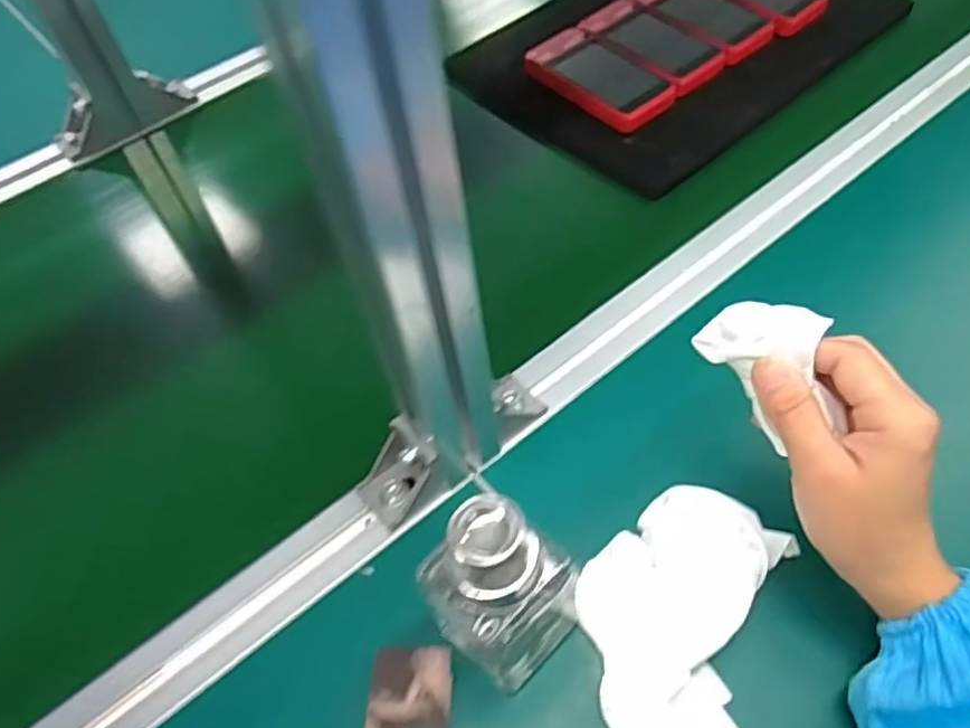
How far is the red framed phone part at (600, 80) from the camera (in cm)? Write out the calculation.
Opposite edges: (539, 43), (658, 115)
Actual size ≈ 11.3 cm
Apparent size = √((658 - 539)² + (115 - 43)²) = 139 px
Focal length ≈ 730 px
Depth = focal length × actual size / apparent size = 730 × 11.3 / 139 = 59.3 cm
